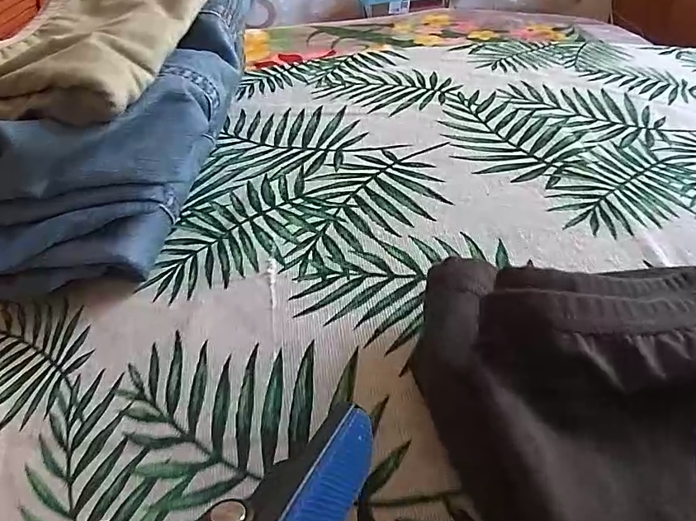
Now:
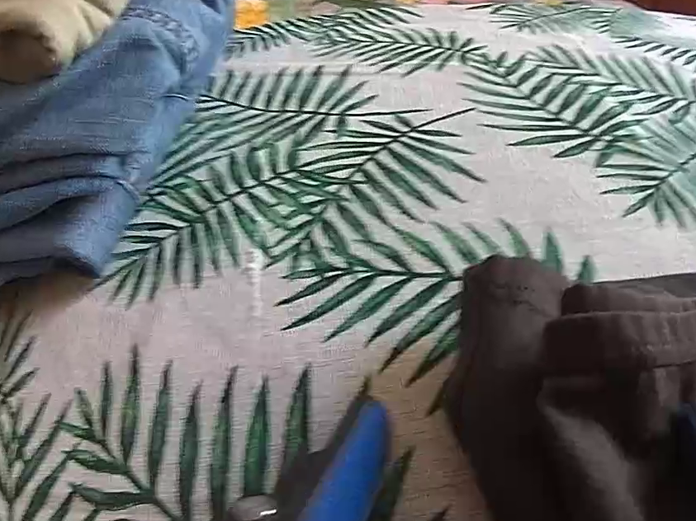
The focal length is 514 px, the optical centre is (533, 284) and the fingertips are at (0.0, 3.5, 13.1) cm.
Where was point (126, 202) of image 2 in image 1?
[165, 222]
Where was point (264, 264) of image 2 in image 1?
[279, 269]
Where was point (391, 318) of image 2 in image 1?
[375, 308]
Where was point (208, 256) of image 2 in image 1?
[234, 264]
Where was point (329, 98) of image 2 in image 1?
[328, 136]
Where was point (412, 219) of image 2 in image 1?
[393, 234]
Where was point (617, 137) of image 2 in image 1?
[568, 162]
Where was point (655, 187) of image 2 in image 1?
[595, 204]
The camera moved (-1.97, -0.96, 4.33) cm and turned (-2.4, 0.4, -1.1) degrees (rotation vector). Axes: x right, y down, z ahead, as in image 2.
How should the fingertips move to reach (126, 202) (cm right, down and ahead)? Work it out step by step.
Match in image 1: (165, 222)
Lens distortion: too large to triangulate
Estimated depth ≈ 13.6 cm
Right of the camera ≈ -14.2 cm
Down from the camera ≈ -2.9 cm
Offset = (right, down, depth) − fingertips = (-14.2, -2.9, 13.6) − (0.0, 3.5, 13.1) = (-14.2, -6.4, 0.5) cm
Would closing now pinch that exact spot? no
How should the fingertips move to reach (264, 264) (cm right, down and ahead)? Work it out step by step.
Match in image 1: (279, 269)
Lens distortion: large, but it mostly cancels out here
Corrected for the turn = (279, 269) rotated by (2.4, -0.4, 1.1) degrees = (274, 242)
Disparity in y = 242 − 264 = -22 px
Pixels from centre = 242 − 284 = -42 px
Depth = (focal length × move down − pixels from centre × move ahead) / disparity = (514 × (-0.96) − (-42) × 4.33) / (-22) = (-493.44 − (-181.86)) / (-22) = -311.58 / (-22) = 14.2 cm
Right of the camera ≈ -8.3 cm
Down from the camera ≈ -0.6 cm
Offset = (right, down, depth) − fingertips = (-8.3, -0.6, 14.2) − (0.0, 3.5, 13.1) = (-8.3, -4.1, 1.1) cm
Would closing now pinch that exact spot? no
